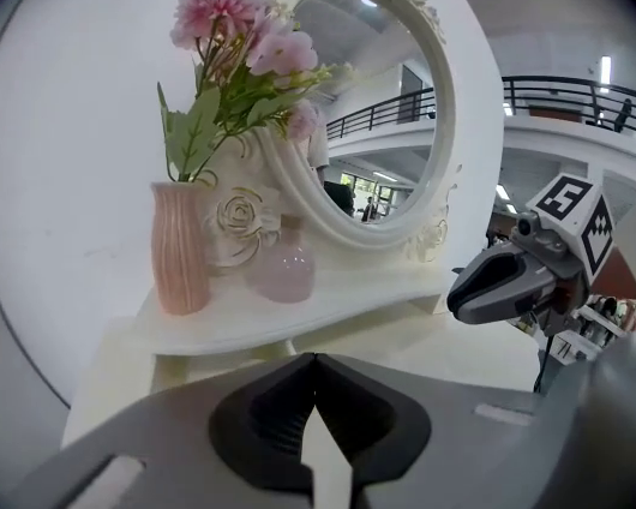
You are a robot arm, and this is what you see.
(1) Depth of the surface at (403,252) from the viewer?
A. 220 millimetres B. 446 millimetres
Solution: B
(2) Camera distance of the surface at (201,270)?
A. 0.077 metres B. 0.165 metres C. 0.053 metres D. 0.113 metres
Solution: B
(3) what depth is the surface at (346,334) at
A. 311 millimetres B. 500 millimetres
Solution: A
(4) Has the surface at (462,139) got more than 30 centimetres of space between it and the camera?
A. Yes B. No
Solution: A
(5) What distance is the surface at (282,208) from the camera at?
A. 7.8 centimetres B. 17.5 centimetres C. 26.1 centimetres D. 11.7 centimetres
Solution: C
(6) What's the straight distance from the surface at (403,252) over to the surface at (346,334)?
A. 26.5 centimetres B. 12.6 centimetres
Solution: A
